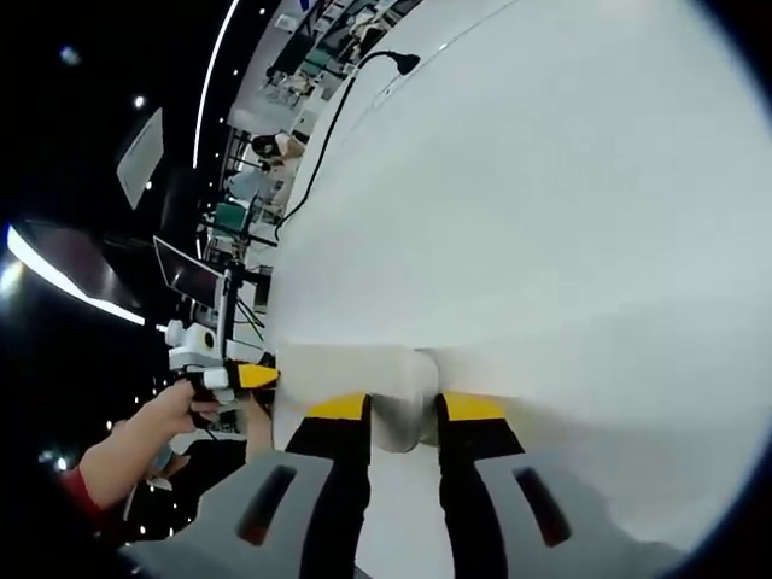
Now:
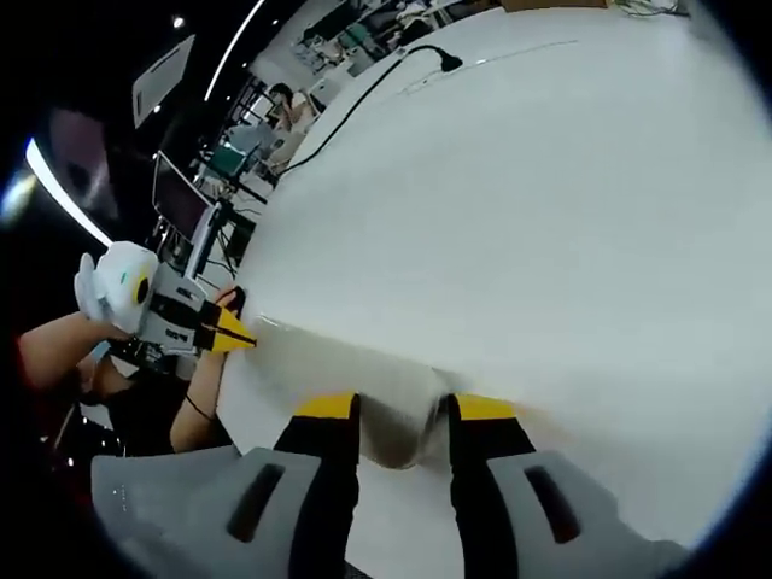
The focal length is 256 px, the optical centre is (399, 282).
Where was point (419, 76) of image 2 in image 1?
[380, 87]
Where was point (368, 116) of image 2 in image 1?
[343, 145]
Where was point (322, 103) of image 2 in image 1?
[307, 135]
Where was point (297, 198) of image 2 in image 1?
[298, 252]
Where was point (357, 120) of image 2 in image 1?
[334, 151]
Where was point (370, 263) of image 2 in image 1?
[376, 333]
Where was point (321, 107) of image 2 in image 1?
[306, 140]
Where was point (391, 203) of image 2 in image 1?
[382, 253]
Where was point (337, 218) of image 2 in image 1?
[335, 277]
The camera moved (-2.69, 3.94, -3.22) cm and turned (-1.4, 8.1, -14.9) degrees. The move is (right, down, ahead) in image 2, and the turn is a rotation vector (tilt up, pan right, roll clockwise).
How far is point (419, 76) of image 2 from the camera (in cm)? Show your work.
In image 1: (380, 87)
Lens distortion: too large to triangulate
Depth by eye ~ 35.6 cm
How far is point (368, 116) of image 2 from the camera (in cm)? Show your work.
In image 1: (343, 145)
Lens distortion: too large to triangulate
Depth by eye ~ 39.4 cm
